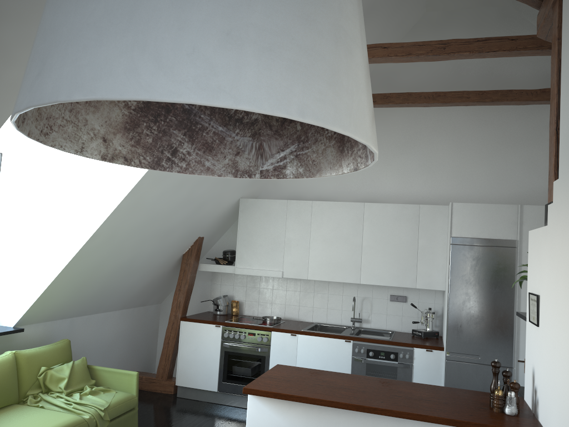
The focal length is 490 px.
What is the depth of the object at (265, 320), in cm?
583.9
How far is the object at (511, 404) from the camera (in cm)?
281.6
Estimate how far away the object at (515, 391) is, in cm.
287.6
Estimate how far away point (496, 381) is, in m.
2.92
